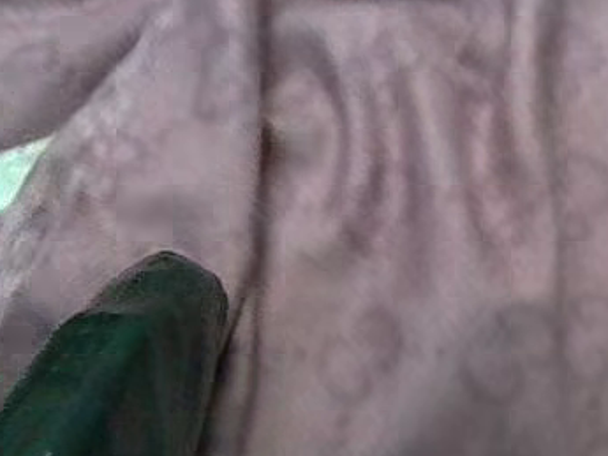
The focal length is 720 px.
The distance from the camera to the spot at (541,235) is 11 cm.
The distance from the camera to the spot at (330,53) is 13 cm.
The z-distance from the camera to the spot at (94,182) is 12 cm.
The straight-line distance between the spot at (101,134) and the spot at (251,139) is 3 cm.
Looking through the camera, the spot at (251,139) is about 12 cm away.
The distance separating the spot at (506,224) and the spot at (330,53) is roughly 4 cm.
